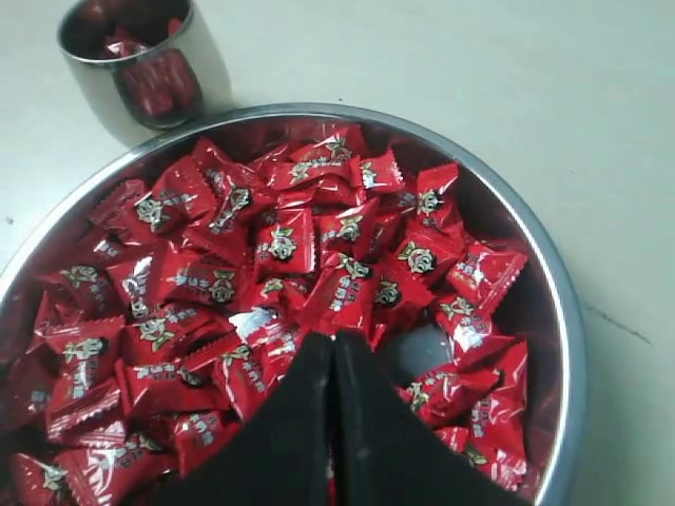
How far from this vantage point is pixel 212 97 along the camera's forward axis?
0.902 ft

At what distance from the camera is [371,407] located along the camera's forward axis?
8.4 centimetres

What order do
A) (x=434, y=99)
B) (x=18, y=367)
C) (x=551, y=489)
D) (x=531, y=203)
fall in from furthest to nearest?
1. (x=434, y=99)
2. (x=531, y=203)
3. (x=18, y=367)
4. (x=551, y=489)

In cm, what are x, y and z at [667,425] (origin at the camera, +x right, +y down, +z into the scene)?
(12.5, 7.4, 19.8)

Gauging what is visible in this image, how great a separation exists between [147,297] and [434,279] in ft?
0.413

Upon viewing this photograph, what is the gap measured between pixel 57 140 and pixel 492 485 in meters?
0.328

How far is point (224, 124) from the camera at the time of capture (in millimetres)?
260

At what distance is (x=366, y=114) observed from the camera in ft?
0.824

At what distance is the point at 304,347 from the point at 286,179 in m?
0.153

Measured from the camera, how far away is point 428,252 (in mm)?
224

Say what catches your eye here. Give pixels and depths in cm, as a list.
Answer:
- candies (212, 286): 23.1 cm

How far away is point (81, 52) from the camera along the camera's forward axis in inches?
10.07

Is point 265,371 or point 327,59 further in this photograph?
point 327,59

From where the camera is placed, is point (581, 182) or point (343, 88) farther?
point (343, 88)

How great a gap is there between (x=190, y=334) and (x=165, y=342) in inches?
0.41

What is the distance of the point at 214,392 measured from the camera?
0.208m

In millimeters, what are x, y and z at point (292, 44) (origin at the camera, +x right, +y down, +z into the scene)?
(-28, -124, 347)

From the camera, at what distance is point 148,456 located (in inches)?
7.55
